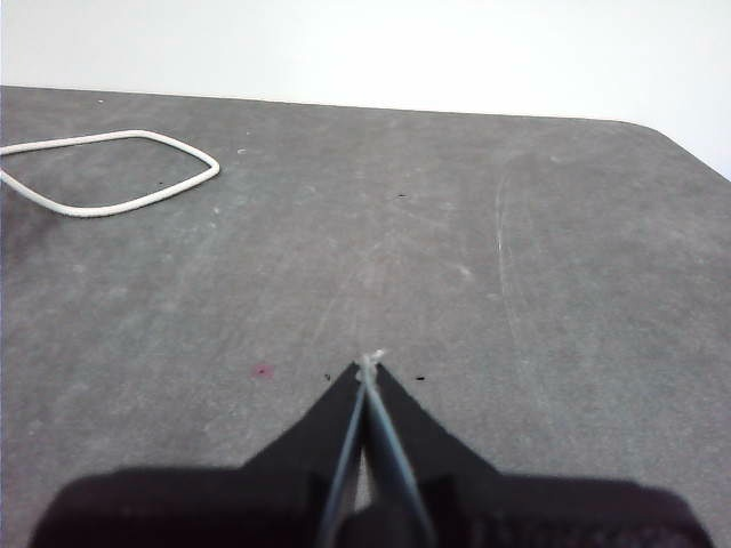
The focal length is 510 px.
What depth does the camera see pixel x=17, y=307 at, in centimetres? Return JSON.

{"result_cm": 31.8}

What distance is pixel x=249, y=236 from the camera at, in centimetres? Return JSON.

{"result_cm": 40.9}

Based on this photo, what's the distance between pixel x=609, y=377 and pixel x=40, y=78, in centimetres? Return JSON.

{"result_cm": 77.8}

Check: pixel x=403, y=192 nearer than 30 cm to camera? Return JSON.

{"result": false}

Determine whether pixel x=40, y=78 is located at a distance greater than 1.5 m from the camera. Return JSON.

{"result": false}

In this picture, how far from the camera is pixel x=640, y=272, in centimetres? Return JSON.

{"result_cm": 40.6}

